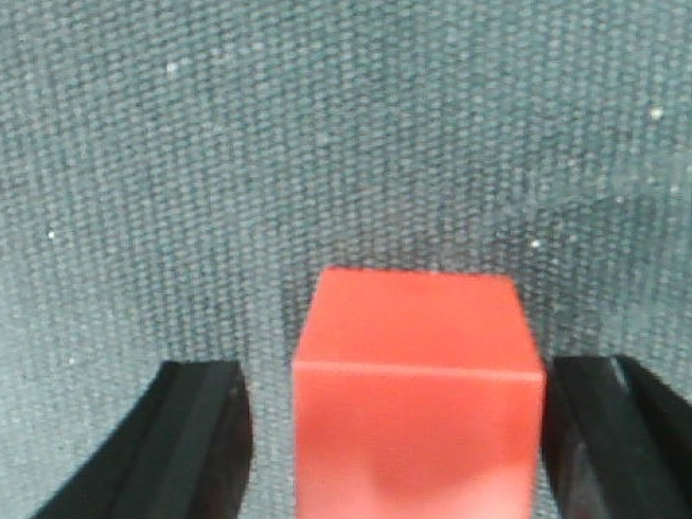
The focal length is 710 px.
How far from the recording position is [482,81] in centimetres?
10.7

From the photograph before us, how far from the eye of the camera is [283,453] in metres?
0.138

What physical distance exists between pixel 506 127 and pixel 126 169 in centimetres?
6.2

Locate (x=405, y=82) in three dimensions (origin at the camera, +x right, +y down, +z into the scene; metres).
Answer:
(0.009, -0.027, 0.108)

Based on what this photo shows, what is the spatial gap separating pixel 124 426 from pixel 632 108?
0.085 m

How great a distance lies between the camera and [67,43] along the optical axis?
112 millimetres

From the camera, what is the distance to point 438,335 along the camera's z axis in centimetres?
10.1

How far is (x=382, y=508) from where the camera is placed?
10.1 cm

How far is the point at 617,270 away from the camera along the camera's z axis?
116 millimetres

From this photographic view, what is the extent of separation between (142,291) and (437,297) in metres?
0.052

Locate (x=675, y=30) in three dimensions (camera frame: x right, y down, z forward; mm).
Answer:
(48, -34, 101)

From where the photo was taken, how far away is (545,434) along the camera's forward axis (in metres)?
0.108

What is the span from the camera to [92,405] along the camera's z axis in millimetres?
138

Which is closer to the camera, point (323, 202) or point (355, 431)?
point (355, 431)

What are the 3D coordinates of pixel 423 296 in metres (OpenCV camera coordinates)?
(0.012, 0.006, 0.112)

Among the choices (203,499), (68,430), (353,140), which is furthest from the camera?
(68,430)

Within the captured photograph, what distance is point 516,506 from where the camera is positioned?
0.098m

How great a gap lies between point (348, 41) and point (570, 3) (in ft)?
0.109

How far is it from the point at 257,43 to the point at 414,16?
0.024 metres

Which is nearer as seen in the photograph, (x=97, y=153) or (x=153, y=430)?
(x=153, y=430)

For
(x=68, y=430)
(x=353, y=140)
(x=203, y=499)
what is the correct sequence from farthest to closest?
(x=68, y=430) > (x=353, y=140) > (x=203, y=499)

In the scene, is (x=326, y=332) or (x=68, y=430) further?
(x=68, y=430)

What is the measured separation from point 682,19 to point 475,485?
0.238 feet
